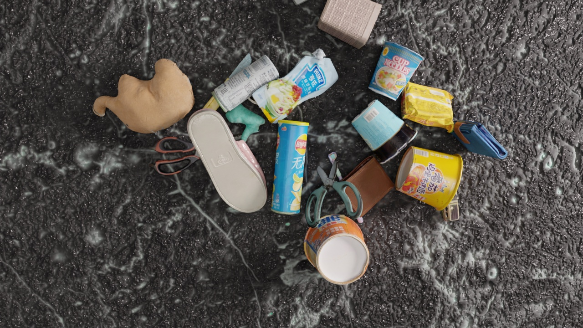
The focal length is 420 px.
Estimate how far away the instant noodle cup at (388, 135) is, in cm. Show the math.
Opposite edges: (362, 111), (401, 150)
Physical size parallel to the image plane ≈ 12.7 cm
Size in the image = √((401 - 362)² + (150 - 111)²) = 55 px
Distance from the camera = focal length × physical size / size in the image = 420 × 12.7 / 55 = 97.0 cm
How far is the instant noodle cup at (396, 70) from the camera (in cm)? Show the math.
Opposite edges: (405, 47), (385, 96)
Physical size parallel to the image plane ≈ 12.0 cm
Size in the image = √((405 - 385)² + (96 - 47)²) = 53 px
Distance from the camera = focal length × physical size / size in the image = 420 × 12.0 / 53 = 95.1 cm
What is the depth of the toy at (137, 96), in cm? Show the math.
Opposite edges: (95, 114), (187, 76)
Physical size parallel to the image plane ≈ 21.8 cm
Size in the image = √((187 - 95)² + (114 - 76)²) = 100 px
Distance from the camera = focal length × physical size / size in the image = 420 × 21.8 / 100 = 91.6 cm
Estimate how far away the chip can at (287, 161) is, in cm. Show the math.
Opposite edges: (293, 120), (286, 214)
Physical size parallel to the image plane ≈ 21.6 cm
Size in the image = √((293 - 286)² + (214 - 120)²) = 94 px
Distance from the camera = focal length × physical size / size in the image = 420 × 21.6 / 94 = 96.5 cm
